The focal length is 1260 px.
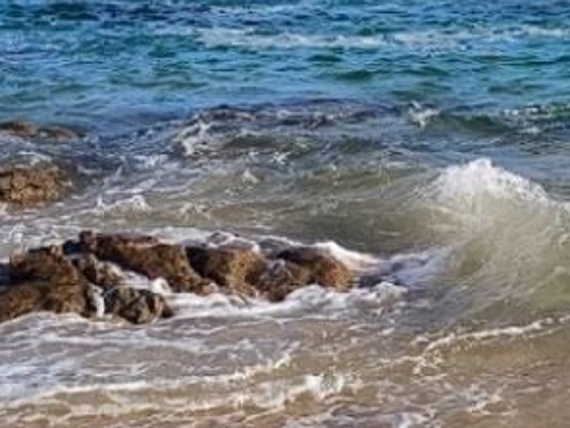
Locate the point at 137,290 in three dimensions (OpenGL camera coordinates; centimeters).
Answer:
(-90, -46, -779)

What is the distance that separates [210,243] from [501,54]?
1062cm

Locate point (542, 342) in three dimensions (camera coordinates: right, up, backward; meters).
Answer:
(1.42, -0.71, -6.99)

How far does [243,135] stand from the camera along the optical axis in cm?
1294

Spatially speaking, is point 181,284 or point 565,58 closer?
point 181,284

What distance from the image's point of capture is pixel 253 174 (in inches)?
444

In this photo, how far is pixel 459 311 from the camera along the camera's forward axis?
7.56 m

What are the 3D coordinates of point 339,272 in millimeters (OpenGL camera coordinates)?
(357, -378, -8203)

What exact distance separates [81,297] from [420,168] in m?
4.28

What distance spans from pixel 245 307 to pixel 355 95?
8085mm

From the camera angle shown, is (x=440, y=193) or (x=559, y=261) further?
(x=440, y=193)

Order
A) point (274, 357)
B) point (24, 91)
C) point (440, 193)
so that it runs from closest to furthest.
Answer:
point (274, 357)
point (440, 193)
point (24, 91)

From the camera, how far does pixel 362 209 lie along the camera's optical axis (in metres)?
10.0

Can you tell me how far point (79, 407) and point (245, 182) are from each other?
197 inches

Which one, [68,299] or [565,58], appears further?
[565,58]

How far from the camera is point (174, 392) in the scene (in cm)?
640

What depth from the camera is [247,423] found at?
19.8 ft

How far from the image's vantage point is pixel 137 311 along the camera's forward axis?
760 centimetres

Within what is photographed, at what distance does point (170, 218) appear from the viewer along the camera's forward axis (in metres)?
9.96

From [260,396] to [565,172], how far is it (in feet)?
17.9

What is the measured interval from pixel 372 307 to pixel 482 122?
6.20 metres

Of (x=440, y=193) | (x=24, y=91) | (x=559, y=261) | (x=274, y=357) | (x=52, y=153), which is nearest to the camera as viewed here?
(x=274, y=357)

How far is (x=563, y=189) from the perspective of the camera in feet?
33.8
